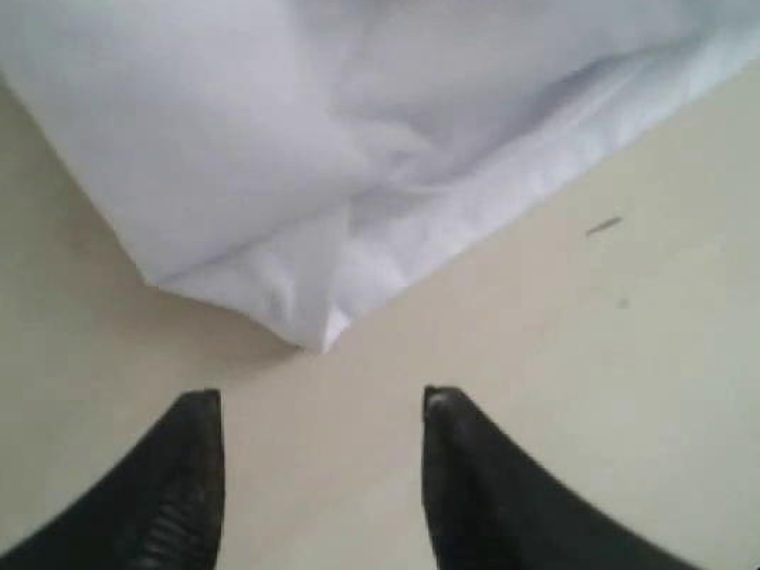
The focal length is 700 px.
How much do the fingers need to go left or right to get in line with the thin dark scratch at (x=616, y=221), in cm? Round it. Digits only. Count right as positive.
10
What's the offset between my fingertips and the cloth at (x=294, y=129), per axis of my own frame, in cm? Round it. Digits only. Positive means right and down and forward.
(-1, -4, 5)
Could you estimate how far the thin dark scratch at (x=616, y=221) is from the camera, in cm? Round it. Digits only.
23
